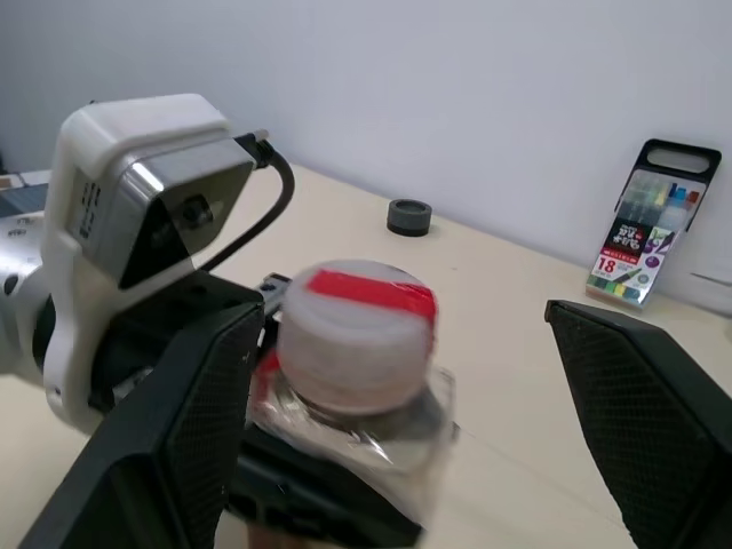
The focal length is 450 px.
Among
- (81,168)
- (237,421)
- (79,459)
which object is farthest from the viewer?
(81,168)

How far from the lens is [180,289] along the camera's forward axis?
164 millimetres

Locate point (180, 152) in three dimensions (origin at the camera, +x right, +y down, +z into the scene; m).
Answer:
(-0.049, -0.033, 0.123)

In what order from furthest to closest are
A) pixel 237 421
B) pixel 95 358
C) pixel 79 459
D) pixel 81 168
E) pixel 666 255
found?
1. pixel 666 255
2. pixel 95 358
3. pixel 81 168
4. pixel 237 421
5. pixel 79 459

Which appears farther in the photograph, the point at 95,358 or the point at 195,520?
the point at 95,358

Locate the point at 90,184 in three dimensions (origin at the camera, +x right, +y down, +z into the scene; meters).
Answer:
(-0.069, -0.023, 0.114)

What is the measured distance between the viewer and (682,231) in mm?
552

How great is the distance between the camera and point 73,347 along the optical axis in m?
0.140

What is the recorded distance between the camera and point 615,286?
56.8cm

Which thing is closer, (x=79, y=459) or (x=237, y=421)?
(x=79, y=459)

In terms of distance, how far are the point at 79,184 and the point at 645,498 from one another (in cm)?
13.8

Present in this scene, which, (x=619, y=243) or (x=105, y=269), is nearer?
(x=105, y=269)

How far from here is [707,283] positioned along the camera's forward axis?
1.922ft

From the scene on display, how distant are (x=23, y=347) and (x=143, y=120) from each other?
3.98 inches

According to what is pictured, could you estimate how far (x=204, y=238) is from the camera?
14.8 cm

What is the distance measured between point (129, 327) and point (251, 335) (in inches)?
2.88

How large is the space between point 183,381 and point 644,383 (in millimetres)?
70

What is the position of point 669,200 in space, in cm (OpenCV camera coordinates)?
(38.5, -9.0, 55.7)

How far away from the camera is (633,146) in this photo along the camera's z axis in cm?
60.0

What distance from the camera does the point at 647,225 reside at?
0.562 meters

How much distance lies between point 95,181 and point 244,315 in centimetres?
5.8

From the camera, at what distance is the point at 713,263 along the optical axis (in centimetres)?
57.9
